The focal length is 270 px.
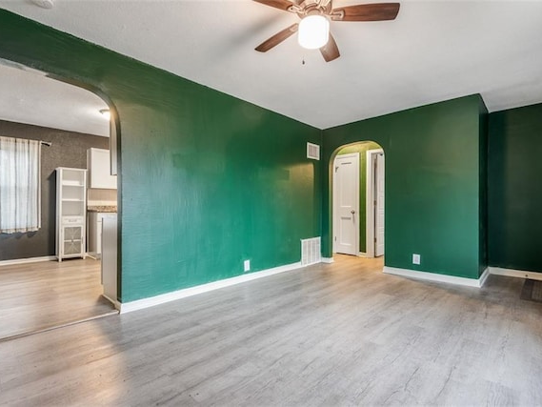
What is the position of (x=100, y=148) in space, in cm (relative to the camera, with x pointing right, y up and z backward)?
(-361, 117, -571)

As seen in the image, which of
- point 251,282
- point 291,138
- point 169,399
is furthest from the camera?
point 291,138

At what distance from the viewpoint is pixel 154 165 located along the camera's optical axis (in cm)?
280

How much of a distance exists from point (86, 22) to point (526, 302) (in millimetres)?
4895

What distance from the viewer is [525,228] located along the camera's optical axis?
12.8ft

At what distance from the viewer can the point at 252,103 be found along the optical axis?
3.79m

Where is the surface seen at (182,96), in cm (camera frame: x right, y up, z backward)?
(-99, 120, -302)

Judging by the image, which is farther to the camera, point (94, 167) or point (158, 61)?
point (94, 167)

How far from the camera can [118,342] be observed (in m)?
2.02

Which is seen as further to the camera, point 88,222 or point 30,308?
point 88,222

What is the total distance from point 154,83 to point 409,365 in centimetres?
327

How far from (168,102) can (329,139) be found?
9.88ft

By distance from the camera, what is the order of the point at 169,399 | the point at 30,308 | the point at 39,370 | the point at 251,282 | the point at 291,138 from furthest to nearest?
1. the point at 291,138
2. the point at 251,282
3. the point at 30,308
4. the point at 39,370
5. the point at 169,399

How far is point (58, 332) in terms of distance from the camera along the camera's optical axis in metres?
2.17

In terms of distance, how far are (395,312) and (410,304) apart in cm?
32

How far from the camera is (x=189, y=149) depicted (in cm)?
309

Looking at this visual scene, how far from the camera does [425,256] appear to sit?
12.5ft

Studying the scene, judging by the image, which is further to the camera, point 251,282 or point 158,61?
point 251,282

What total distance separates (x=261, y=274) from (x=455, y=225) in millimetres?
2692

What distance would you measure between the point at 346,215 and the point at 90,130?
5465mm

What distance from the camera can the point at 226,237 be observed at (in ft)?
11.3

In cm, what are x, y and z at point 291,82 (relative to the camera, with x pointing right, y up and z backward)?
(23, 141, -315)

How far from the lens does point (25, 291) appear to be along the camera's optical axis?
3.20m
